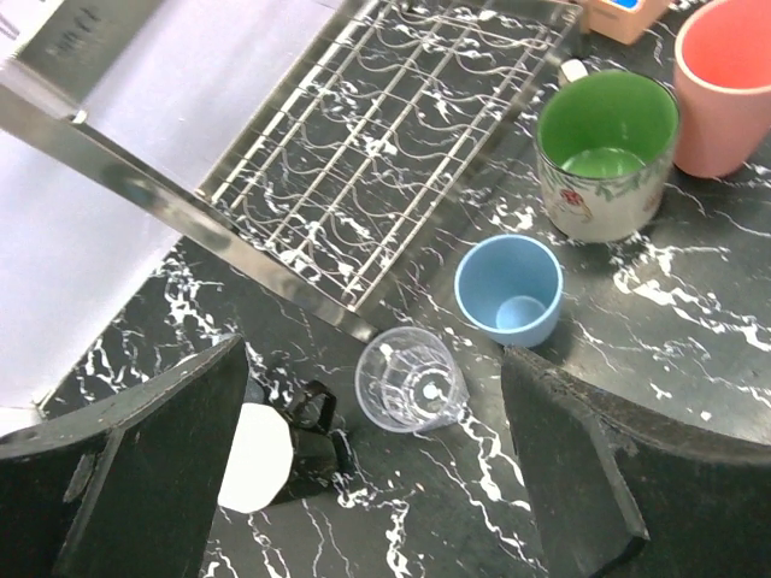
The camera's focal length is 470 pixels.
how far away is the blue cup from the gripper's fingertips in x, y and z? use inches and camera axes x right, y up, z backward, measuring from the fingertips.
4.8, 1.1, -10.8
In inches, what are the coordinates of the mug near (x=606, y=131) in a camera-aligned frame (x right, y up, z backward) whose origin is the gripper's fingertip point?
8.4, 6.6, -11.1
